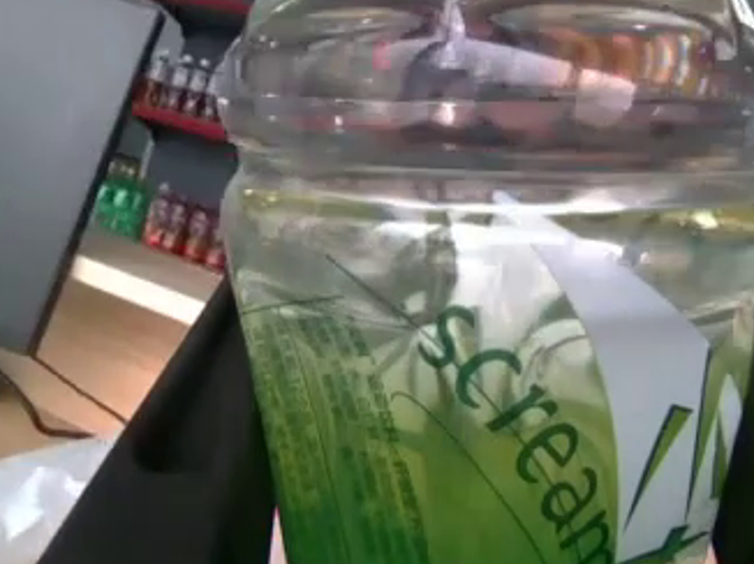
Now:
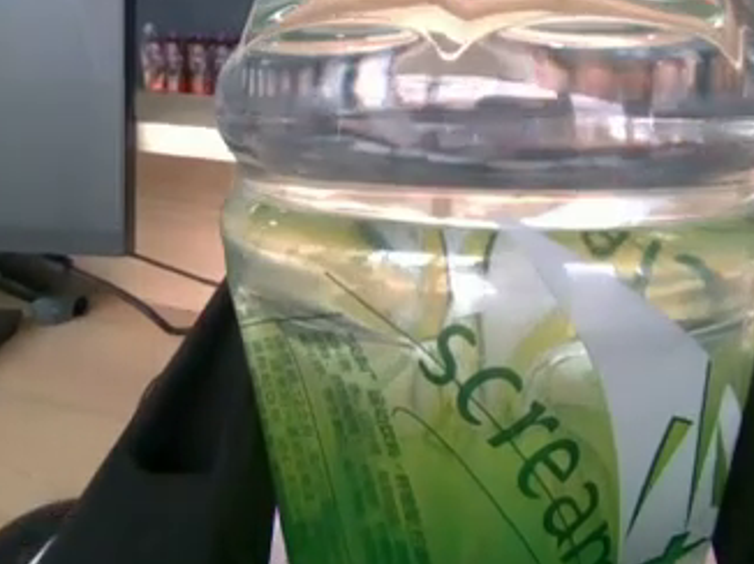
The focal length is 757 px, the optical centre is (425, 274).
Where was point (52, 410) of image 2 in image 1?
out of view
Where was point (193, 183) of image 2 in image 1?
[116, 316]
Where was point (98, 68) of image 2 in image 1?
[62, 205]
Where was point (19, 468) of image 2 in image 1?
out of view
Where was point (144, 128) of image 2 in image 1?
[83, 259]
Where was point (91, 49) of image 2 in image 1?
[62, 190]
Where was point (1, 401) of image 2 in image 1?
out of view
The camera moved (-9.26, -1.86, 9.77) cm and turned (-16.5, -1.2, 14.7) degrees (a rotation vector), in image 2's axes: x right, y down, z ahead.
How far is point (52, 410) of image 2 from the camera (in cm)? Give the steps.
In image 1: out of view, so can't triangulate
Estimated depth ≈ 48.4 cm
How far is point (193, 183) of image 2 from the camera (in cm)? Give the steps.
In image 1: (116, 316)
Lens distortion: small
With the camera's turn undone = (116, 316) rotated by (16.5, 1.2, -14.7) degrees = (124, 174)
Parallax in x = 124 − 193 = -69 px
Pixels from centre = 124 − 425 = -301 px
Depth = (focal length × move right − pixels from centre × move ahead) / parallax = (757 × (-9.26) − (-301) × 9.77) / (-69) = (-7009.82 − (-2940.77)) / (-69) = -4069.05 / (-69) = 59.0 cm
